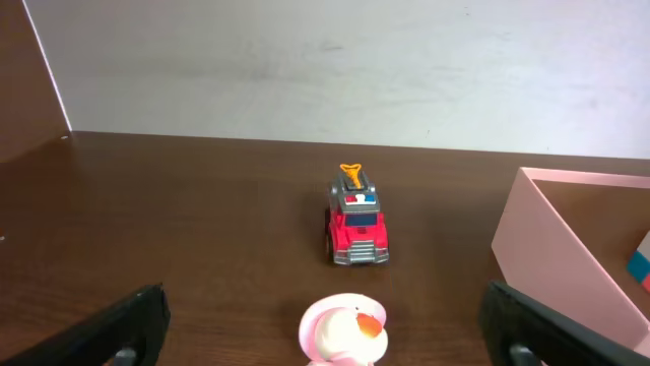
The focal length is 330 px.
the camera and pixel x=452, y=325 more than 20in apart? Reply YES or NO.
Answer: NO
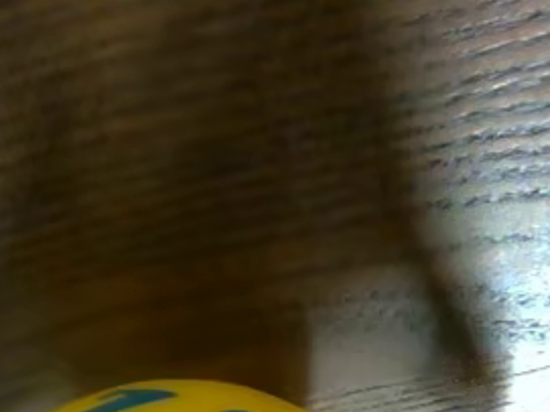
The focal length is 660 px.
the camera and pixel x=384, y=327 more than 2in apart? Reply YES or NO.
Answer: YES
